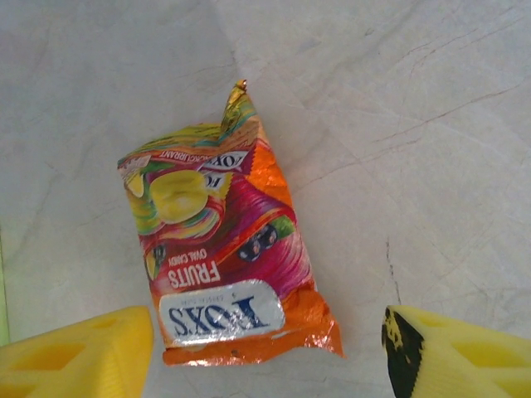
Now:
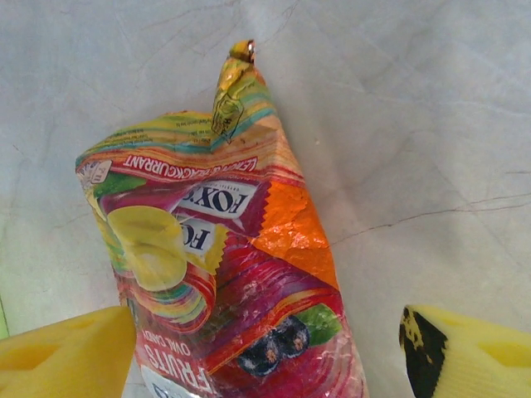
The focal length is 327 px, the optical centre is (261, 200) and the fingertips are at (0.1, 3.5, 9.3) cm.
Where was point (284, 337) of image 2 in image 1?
[264, 237]
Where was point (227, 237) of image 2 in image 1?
[232, 177]
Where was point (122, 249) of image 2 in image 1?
[154, 211]
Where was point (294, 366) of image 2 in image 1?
[269, 253]
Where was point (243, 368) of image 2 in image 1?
[239, 257]
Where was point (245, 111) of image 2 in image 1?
[241, 114]
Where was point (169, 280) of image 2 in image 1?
[195, 209]
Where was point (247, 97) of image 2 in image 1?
[243, 106]
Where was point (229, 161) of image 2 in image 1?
[230, 147]
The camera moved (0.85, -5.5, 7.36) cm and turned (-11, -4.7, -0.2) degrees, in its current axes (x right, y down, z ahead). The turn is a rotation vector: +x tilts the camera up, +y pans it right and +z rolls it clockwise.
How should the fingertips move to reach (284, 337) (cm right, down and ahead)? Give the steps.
Match in image 1: (264, 237)
Lens distortion: small
Corrected for the turn = (264, 237) rotated by (11, 4.7, 0.2) degrees = (291, 174)
Shift in y = 174 - 337 = -163 px
Pixels from centre = 174 - 200 = -26 px
Depth = (focal length * move down - pixels from centre * move ahead) / shift = (327 * (-5.5) - (-26) * 7.36) / (-163) = (-1798.5 - (-191.36)) / (-163) = -1607.14 / (-163) = 9.9 cm
Right of the camera = (x - centre x) * depth / focal length = (284 - 261) * 9.9 / 327 = 0.7 cm
Down from the camera = (y - centre y) * depth / focal length = (337 - 200) * 9.9 / 327 = 4.1 cm
Offset = (right, down, depth) - fingertips = (0.7, 4.1, 9.9) - (0.1, 3.5, 9.3) = (0.6, 0.6, 0.6) cm
Would closing now pinch that exact spot? yes
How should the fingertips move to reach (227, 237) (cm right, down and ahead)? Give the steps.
Match in image 1: (232, 177)
Lens distortion: small
Corrected for the turn = (232, 177) rotated by (11, 4.7, 0.2) degrees = (259, 112)
Shift in y = 112 - 237 = -125 px
Pixels from centre = 112 - 200 = -88 px
Depth = (focal length * move down - pixels from centre * move ahead) / shift = (327 * (-5.5) - (-88) * 7.36) / (-125) = (-1798.5 - (-647.68)) / (-125) = -1150.82 / (-125) = 9.2 cm
Right of the camera = (x - centre x) * depth / focal length = (227 - 261) * 9.2 / 327 = -1.0 cm
Down from the camera = (y - centre y) * depth / focal length = (237 - 200) * 9.2 / 327 = 1.0 cm
Offset = (right, down, depth) - fingertips = (-1.0, 1.0, 9.2) - (0.1, 3.5, 9.3) = (-1.1, -2.5, -0.1) cm
Would closing now pinch that exact spot? no
